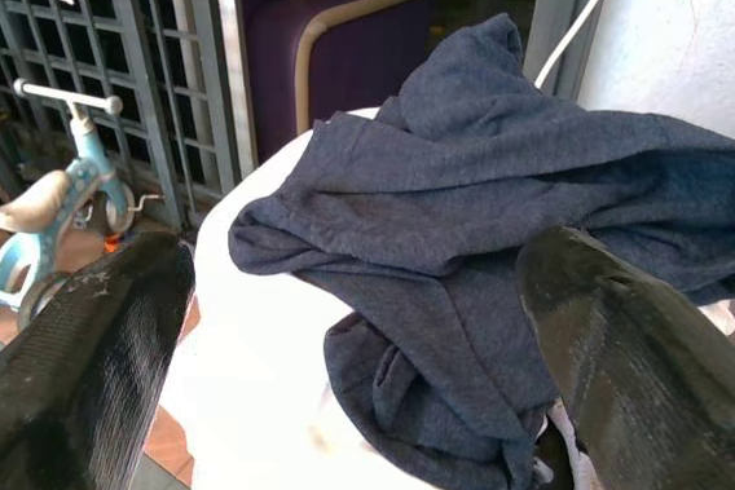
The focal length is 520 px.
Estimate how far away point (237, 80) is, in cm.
112.5
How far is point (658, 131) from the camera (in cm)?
19.9
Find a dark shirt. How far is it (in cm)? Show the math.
Pixel: (502, 233)
Edges: (336, 396), (616, 111)
Span in pixels = sqrt((616 - 336)^2 + (396 - 111)^2) = 400 px
Actual span ≈ 15.8 cm
Depth = focal length * actual span / span in pixels = 520 * 15.8 / 400 = 20.5 cm
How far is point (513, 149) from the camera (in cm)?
21.7
